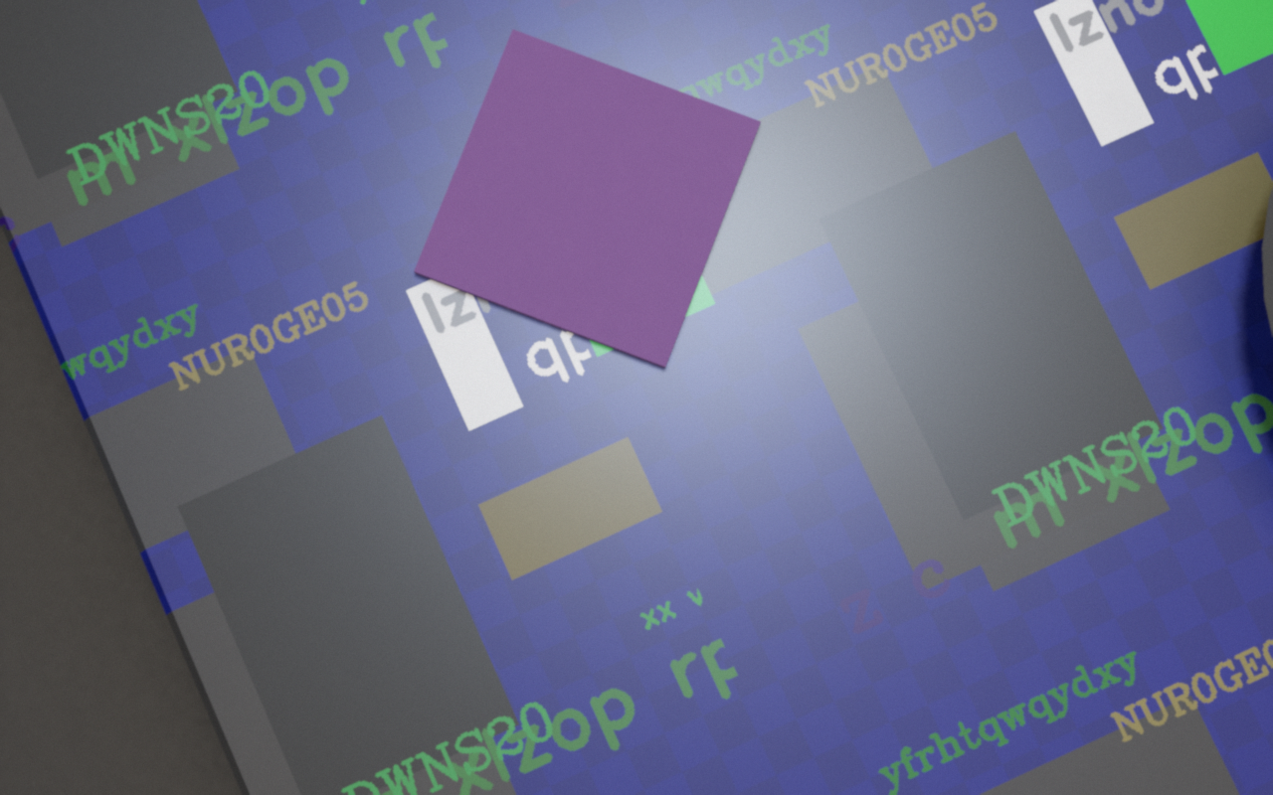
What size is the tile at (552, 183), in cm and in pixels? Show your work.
Real size ~ 6.4 cm
Endpoints: (464, 150), (712, 244)
Size in pixels = sqrt((712 - 464)**2 + (244 - 150)**2) = 265 px
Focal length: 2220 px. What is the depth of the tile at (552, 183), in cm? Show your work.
Depth = focal length * real size / size in pixels = 2220 * 6.4 / 265 = 53.6 cm
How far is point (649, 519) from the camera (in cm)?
52.5
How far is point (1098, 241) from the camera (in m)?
0.535
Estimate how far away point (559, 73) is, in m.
0.538
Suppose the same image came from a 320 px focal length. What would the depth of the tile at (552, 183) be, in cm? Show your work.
Depth = focal length * real size / size in pixels = 320 * 6.4 / 265 = 7.7 cm
